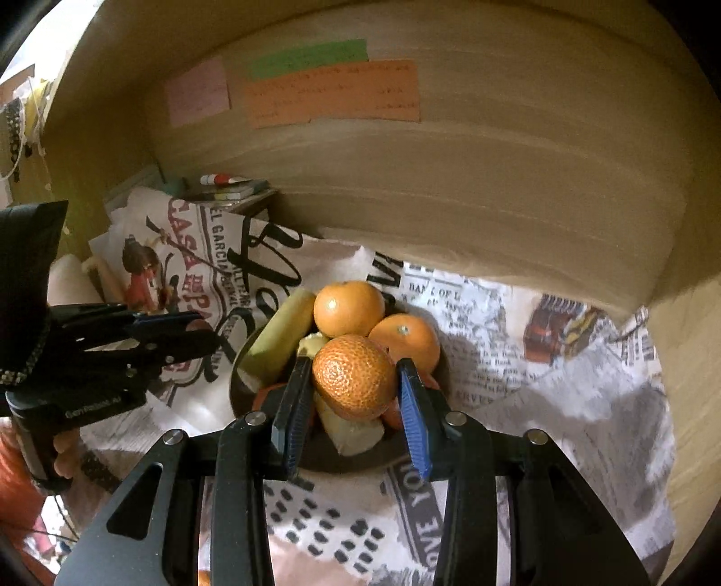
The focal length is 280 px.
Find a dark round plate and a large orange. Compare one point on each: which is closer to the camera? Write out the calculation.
Dark round plate: at (321, 456), depth ≈ 17.9 cm
Large orange: at (351, 306), depth ≈ 24.6 cm
Depths: 17.9 < 24.6
Closer: dark round plate
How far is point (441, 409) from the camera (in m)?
0.08
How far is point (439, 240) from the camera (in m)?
0.29
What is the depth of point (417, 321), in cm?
23.4
